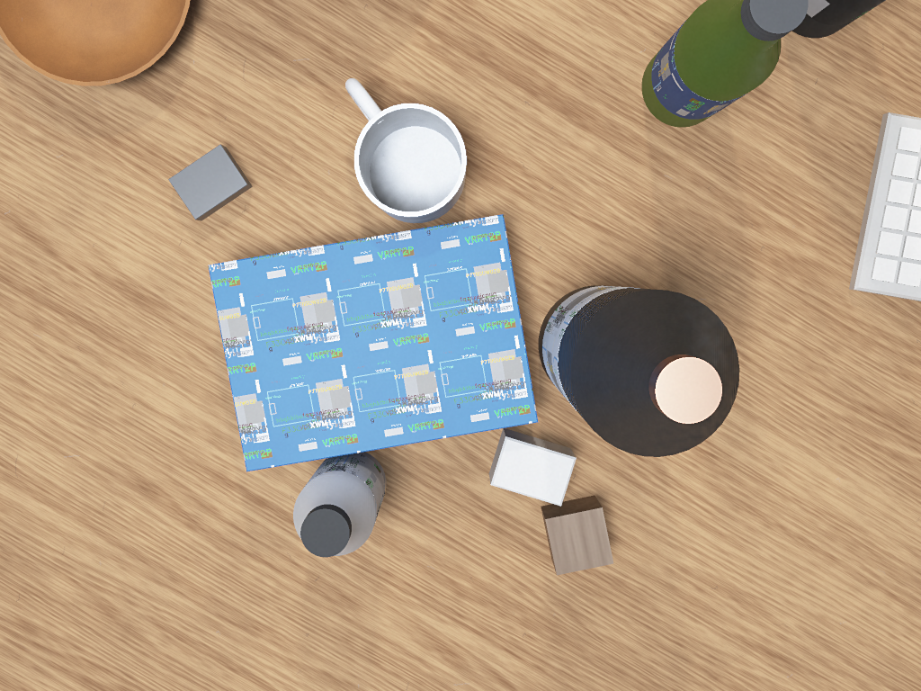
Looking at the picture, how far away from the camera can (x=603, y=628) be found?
788 millimetres

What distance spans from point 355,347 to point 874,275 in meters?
0.38

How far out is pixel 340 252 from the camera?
2.320 ft

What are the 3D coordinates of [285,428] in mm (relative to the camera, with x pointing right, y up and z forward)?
(-121, -58, 715)

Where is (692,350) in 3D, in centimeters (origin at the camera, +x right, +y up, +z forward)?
(11.0, -0.2, 49.1)

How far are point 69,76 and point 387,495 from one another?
0.38 m

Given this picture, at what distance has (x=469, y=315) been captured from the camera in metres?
0.71

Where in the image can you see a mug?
(408, 158)

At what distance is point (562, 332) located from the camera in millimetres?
624

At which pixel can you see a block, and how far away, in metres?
[532, 467], 0.735 metres

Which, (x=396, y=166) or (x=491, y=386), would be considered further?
(x=396, y=166)

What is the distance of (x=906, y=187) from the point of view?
0.75 metres

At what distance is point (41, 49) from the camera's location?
740mm

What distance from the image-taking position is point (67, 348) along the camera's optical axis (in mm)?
774

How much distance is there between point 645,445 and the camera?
0.53 metres

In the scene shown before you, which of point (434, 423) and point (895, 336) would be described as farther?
point (895, 336)

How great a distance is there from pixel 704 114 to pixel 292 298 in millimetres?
307

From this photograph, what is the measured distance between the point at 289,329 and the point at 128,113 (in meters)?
0.21
